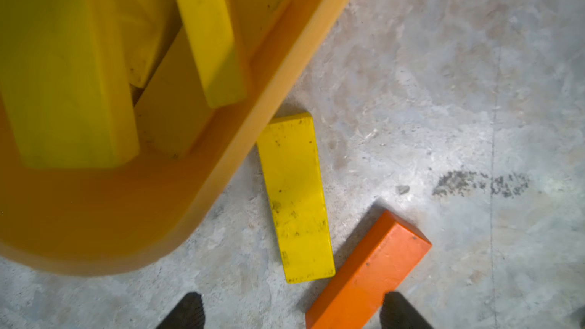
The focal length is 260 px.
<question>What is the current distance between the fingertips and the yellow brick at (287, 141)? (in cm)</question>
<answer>About 6.6 cm from the yellow brick at (287, 141).</answer>
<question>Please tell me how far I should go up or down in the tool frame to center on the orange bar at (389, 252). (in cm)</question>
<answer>In the gripper frame, the vertical correction needed to align with the orange bar at (389, 252) is 2.5 cm down.</answer>
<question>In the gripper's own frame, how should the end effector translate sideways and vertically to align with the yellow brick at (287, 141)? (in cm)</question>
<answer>Move the gripper 0.3 cm to the left and 3.6 cm up.</answer>
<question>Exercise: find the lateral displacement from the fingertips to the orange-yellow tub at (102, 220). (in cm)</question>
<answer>Looks like 7.5 cm to the left.</answer>
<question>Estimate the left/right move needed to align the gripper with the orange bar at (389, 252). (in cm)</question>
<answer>Something like 5.5 cm to the right.</answer>
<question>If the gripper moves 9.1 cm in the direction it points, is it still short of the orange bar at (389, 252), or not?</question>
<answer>No</answer>
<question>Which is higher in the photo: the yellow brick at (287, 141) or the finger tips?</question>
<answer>In the photo, the yellow brick at (287, 141) appears higher than the finger tips.</answer>
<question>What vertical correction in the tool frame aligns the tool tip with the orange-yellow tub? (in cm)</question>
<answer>Shift 2.0 cm up to line up.</answer>
